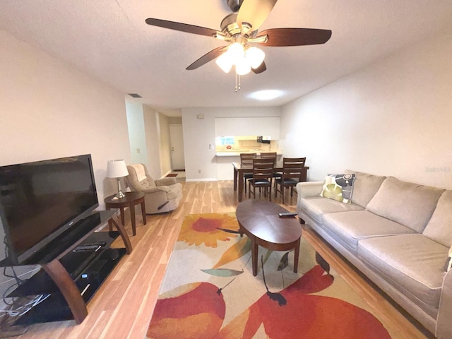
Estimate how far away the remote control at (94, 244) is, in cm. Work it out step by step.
Edge pixels: (82, 244), (107, 244)
Actual size parallel to the image plane: about 26.8 cm
Apparent size = 107 - 82 = 25 px
Focal length: about 180 px
Distance = focal length * actual size / apparent size = 180 * 26.8 / 25 = 193.0 cm
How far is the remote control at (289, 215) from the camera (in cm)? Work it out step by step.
Edge pixels: (278, 215), (297, 214)
Actual size parallel to the image plane: about 22.7 cm
Apparent size = sqrt((297 - 278)^2 + (215 - 214)^2) = 19 px
Distance = focal length * actual size / apparent size = 180 * 22.7 / 19 = 215.1 cm
